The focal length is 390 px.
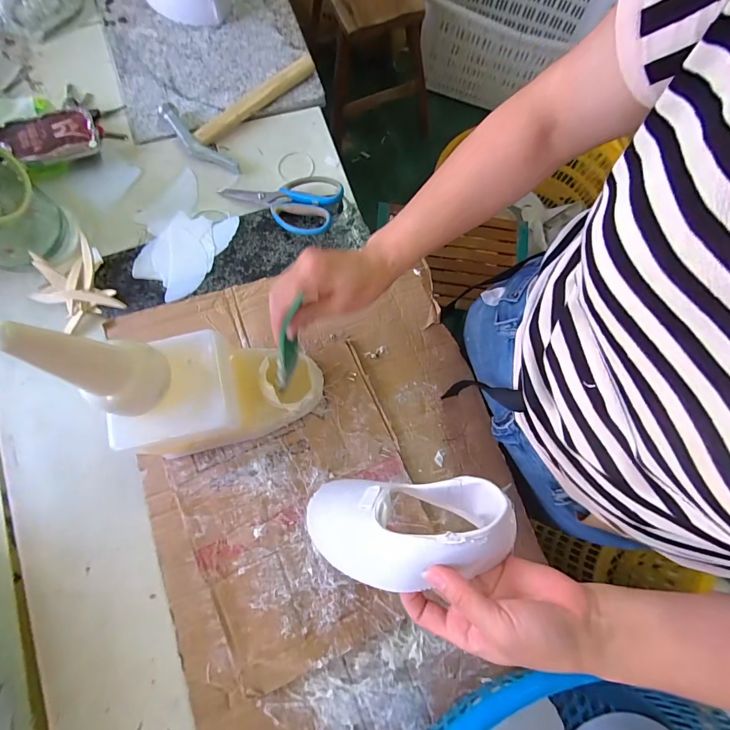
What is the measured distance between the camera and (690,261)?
0.651 feet

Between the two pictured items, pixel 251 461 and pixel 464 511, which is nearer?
pixel 464 511

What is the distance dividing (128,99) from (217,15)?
19.6 centimetres

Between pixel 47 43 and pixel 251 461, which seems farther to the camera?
pixel 47 43

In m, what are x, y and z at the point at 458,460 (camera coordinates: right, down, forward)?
(0.120, 0.123, 0.499)

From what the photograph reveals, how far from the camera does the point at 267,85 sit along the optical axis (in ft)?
1.95

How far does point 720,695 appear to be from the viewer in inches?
9.67

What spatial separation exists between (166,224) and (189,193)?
7.0 cm

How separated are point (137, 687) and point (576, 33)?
6.905 ft

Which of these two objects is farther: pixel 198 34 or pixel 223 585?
pixel 198 34

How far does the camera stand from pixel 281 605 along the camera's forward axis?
0.44 m

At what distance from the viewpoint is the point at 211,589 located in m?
0.44

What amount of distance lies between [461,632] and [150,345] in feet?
1.19

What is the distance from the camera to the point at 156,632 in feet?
1.49

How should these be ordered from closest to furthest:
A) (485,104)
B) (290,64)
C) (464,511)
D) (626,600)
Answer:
(626,600) < (464,511) < (290,64) < (485,104)

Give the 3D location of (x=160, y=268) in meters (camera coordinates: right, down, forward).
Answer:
(-0.280, -0.132, 0.531)

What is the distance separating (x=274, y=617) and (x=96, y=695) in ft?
0.70

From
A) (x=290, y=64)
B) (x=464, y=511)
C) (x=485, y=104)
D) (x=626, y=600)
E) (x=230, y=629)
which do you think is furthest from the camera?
(x=485, y=104)

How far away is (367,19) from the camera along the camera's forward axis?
99.6 centimetres

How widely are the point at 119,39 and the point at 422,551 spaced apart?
858 millimetres

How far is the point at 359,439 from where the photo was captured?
0.49 meters

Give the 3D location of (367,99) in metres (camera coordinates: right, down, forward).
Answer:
(0.008, -0.845, 1.237)

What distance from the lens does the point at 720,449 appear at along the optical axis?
21.2 centimetres
